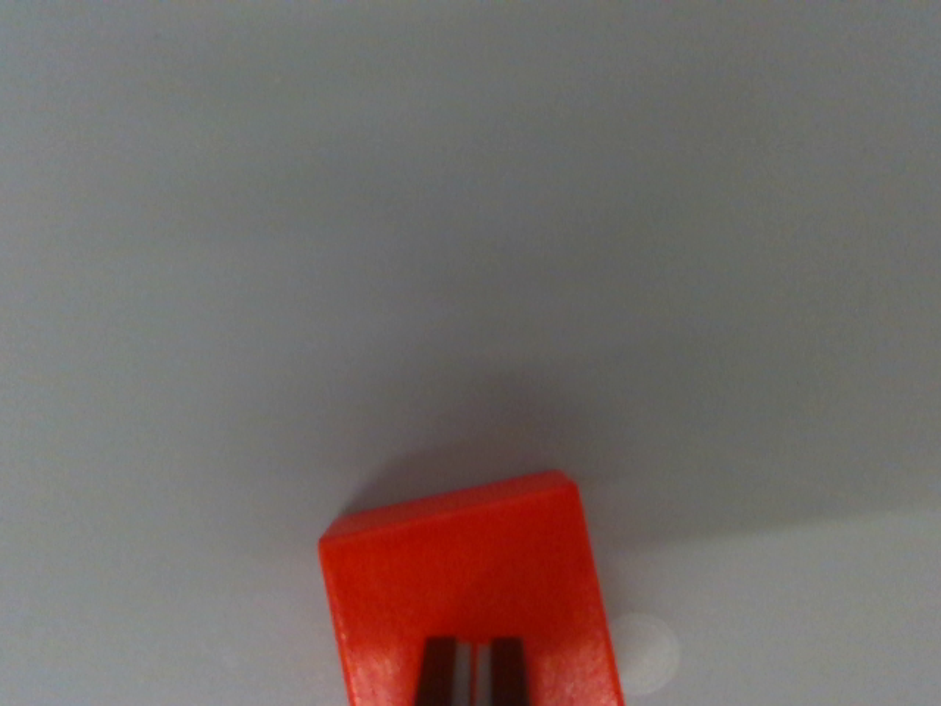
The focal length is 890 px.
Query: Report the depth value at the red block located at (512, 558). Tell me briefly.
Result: Approximately 5.8 inches.
